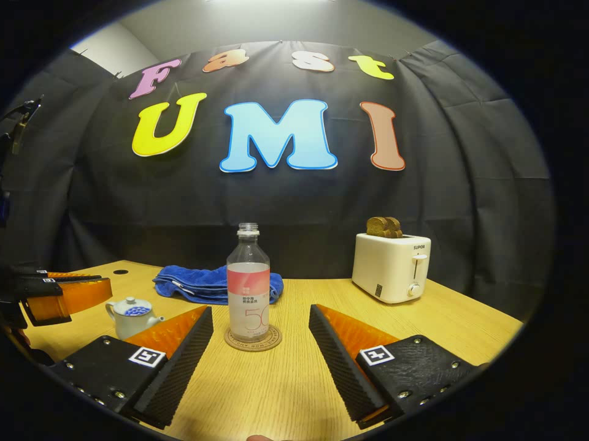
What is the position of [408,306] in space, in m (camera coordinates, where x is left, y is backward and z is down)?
(-0.267, -0.347, 0.210)

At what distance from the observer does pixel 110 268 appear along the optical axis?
0.464 metres

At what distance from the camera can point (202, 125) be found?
56.2cm

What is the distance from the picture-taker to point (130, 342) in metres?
0.057

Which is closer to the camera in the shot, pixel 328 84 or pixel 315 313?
pixel 315 313

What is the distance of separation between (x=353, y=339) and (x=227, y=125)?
695 millimetres

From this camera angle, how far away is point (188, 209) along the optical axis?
1.842ft

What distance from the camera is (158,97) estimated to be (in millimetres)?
554

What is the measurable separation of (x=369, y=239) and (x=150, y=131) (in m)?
0.876

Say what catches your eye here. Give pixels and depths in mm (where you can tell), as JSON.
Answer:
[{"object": "wooden counter", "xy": [266, 392]}, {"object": "small white teapot", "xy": [132, 316]}, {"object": "clear plastic water bottle", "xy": [248, 282]}, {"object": "round cork coaster", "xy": [252, 340], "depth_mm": 235}]

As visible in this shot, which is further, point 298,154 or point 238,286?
point 298,154

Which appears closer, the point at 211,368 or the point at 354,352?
the point at 354,352

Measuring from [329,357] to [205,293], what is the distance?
14.96 inches

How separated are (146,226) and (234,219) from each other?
0.338 metres

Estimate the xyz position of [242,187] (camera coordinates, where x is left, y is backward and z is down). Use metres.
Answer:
(0.152, -0.564, -0.114)

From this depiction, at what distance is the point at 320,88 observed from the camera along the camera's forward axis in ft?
1.932

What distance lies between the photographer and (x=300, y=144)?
22.31 inches

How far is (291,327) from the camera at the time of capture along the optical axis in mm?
297
